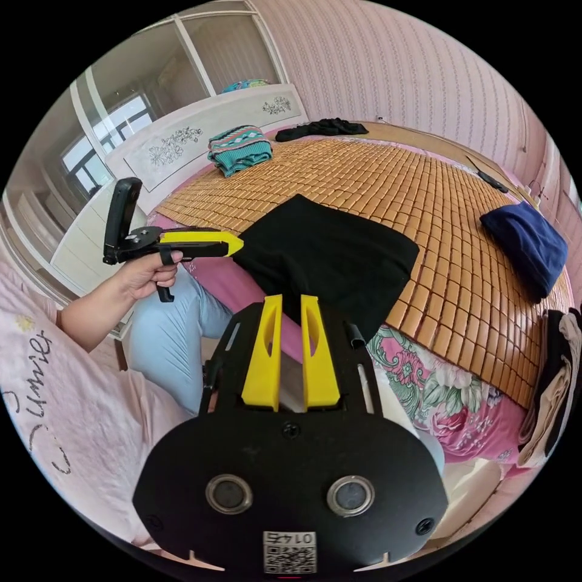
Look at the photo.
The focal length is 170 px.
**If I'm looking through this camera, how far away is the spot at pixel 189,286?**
42.2 cm

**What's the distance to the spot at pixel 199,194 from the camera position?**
64.5 cm

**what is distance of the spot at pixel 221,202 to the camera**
50.8 cm

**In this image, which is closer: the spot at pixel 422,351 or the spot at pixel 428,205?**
The spot at pixel 422,351

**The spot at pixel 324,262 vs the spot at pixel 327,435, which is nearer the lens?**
The spot at pixel 327,435

